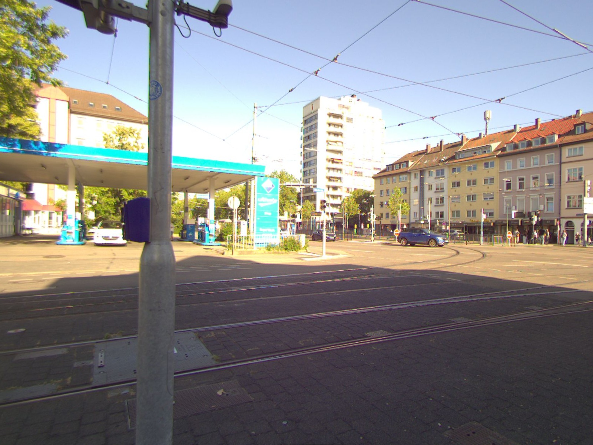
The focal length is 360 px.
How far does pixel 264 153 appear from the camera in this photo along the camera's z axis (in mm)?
31023

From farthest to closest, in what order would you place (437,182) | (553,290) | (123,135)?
(437,182)
(123,135)
(553,290)

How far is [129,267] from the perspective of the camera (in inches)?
501

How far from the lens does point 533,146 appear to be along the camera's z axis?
5555cm

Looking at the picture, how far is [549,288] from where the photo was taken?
8177 millimetres

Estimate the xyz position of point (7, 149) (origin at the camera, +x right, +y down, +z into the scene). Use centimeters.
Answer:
(-1394, -340, 1851)

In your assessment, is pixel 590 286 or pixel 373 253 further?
pixel 373 253

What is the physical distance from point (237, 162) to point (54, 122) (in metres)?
40.0

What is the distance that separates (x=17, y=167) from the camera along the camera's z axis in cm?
2509

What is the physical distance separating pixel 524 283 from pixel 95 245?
19.6 meters

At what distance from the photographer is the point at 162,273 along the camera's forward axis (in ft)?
33.9

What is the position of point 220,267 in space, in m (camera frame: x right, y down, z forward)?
(-2.55, 1.45, 12.50)

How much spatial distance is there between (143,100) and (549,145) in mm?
66456

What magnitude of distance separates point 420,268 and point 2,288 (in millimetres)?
10738

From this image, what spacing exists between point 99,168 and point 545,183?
197ft

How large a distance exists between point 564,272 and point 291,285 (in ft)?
29.9

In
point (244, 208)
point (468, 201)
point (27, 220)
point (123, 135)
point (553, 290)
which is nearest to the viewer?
point (553, 290)

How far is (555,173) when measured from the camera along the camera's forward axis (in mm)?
53295

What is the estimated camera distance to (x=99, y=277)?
31.7ft

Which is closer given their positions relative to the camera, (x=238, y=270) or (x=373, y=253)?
(x=238, y=270)

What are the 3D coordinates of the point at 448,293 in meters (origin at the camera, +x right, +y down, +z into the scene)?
(3.18, 1.43, 7.46)

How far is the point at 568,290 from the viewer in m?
7.85

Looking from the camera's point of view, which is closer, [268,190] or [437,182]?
[268,190]
